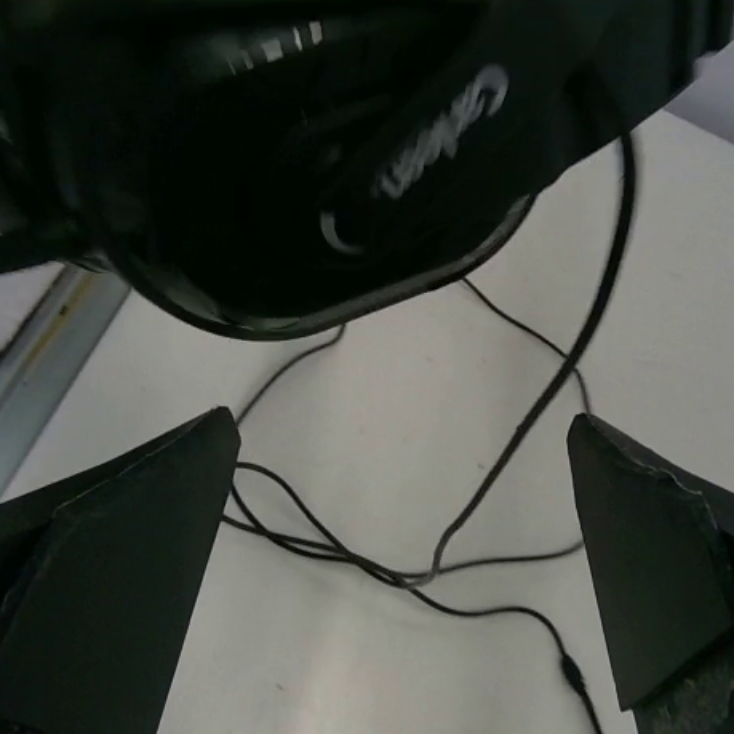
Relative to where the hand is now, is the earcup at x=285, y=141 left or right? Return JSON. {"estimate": "left"}
